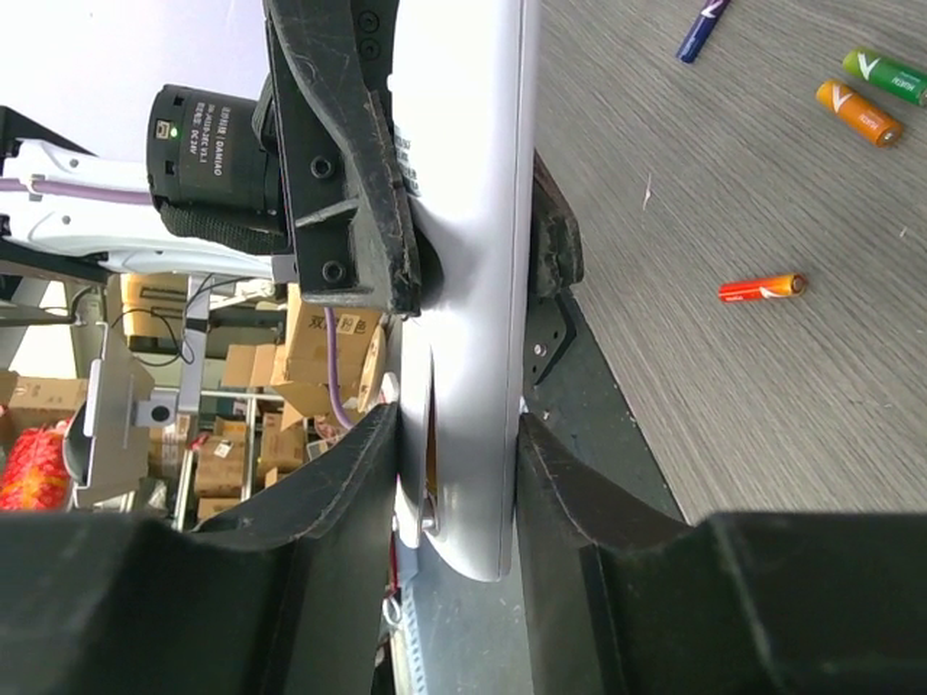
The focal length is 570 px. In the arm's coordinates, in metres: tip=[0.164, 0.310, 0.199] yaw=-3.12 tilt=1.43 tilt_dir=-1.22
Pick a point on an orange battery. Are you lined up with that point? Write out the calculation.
Orange battery: pixel (874, 123)
Spot straight below the gripper: (893, 459)
Error right in the picture ≈ 0.032 m (measured in the arm's xy plane; from this camera angle, the point appears left of the landing spot)
Error up in the picture ≈ 0.130 m
Picture right, in the arm's axes = (cos(yaw), sin(yaw)) = (cos(-3.12), sin(-3.12)) = (-1.000, -0.022)
Picture up, in the arm's axes = (-sin(yaw), cos(yaw)) = (0.022, -1.000)
Move = error right × picture right + error up × picture up = 0.032 × (-1.000, -0.022) + 0.130 × (0.022, -1.000) = (-0.029, -0.131) m
Target = tip + move = (0.164, 0.310) + (-0.029, -0.131) = (0.135, 0.179) m
Distance to move = √((-0.029)² + (-0.131)²) = 0.134 m
Lined up (within 0.02 m)? 0.134 ≥ 0.02, so no
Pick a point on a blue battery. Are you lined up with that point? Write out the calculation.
Blue battery: pixel (703, 25)
Spot straight below the gripper: (893, 459)
Error right in the picture ≈ -0.035 m
Error up in the picture ≈ 0.255 m
Picture right, in the arm's axes = (cos(yaw), sin(yaw)) = (cos(-3.12), sin(-3.12)) = (-1.000, -0.022)
Picture up, in the arm's axes = (-sin(yaw), cos(yaw)) = (0.022, -1.000)
Move = error right × picture right + error up × picture up = -0.035 × (-1.000, -0.022) + 0.255 × (0.022, -1.000) = (0.041, -0.254) m
Target = tip + move = (0.164, 0.310) + (0.041, -0.254) = (0.205, 0.056) m
Distance to move = √(0.041² + (-0.254)²) = 0.257 m
Lined up (within 0.02 m)? 0.257 ≥ 0.02, so no
